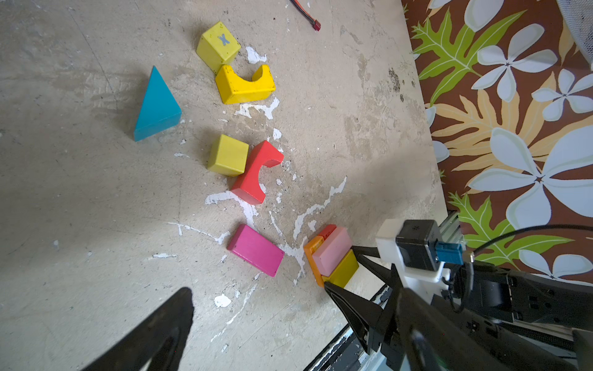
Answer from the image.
Question: Which is horizontally closer to the image's left edge, the plain yellow cube near (229, 155) or the tower?
Answer: the plain yellow cube

Question: Which of the magenta brick near (255, 249) or the red arch leaves more empty space between itself and the top of the image?
Answer: the magenta brick

Question: Knock the tower into the plain yellow cube near (229, 155): which way does the plain yellow cube near (229, 155) go on camera, right or left?
Answer: left

